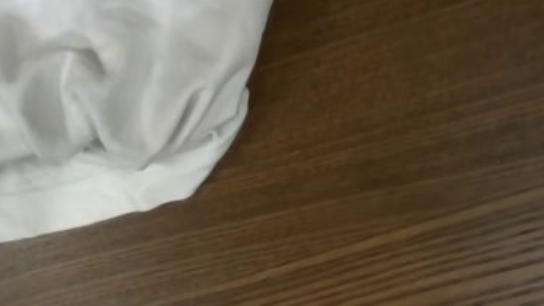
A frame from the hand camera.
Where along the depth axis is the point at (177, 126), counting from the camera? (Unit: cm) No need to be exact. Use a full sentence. Measured from the camera, the point at (177, 126) is 21cm away.
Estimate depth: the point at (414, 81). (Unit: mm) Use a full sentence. The z-distance from the camera to the point at (414, 81) is 224mm.
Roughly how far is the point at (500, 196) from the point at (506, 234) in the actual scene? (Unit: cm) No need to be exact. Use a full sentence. Going straight from the point at (500, 196) to the point at (506, 234) covers 2cm.
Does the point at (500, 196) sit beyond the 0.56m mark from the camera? No.
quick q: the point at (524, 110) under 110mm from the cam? No.
